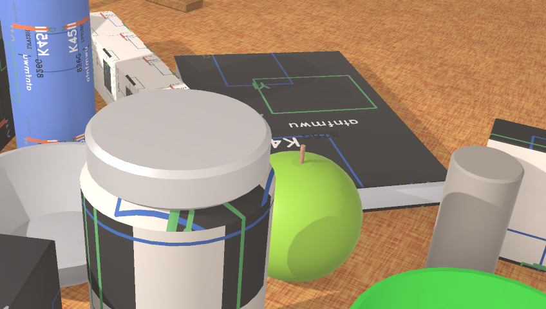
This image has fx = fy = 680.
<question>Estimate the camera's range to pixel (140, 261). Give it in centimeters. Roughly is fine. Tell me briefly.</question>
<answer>Approximately 22 cm.</answer>
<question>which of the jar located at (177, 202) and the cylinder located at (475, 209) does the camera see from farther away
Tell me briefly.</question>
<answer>The cylinder, I'd say.</answer>
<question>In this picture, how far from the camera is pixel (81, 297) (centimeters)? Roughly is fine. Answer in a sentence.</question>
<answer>Pixel (81, 297) sits about 35 cm away.</answer>
